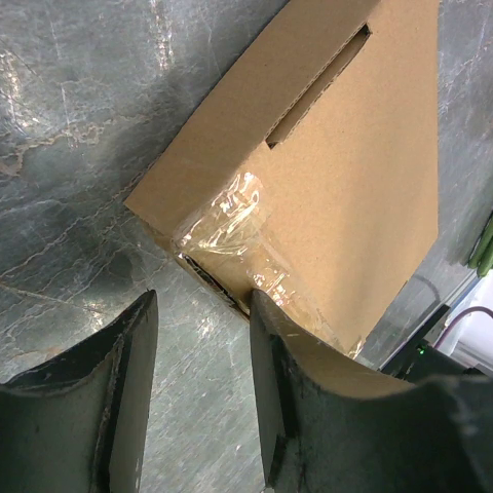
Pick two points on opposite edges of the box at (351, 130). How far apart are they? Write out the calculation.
True size: about 12.7 cm
Edge pixels: (225, 297), (437, 19)
Size in the image = sqrt((437 - 225)^2 + (297 - 19)^2) = 350 px
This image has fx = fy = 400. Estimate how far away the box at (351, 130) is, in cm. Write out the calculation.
Distance from the camera = focal length * true size / size in the image = 400 * 12.7 / 350 = 14.5 cm
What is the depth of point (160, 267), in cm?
15.7
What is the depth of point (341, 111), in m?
0.131
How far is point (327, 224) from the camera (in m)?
0.158
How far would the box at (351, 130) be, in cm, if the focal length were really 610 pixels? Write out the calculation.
Distance from the camera = focal length * true size / size in the image = 610 * 12.7 / 350 = 22.1 cm
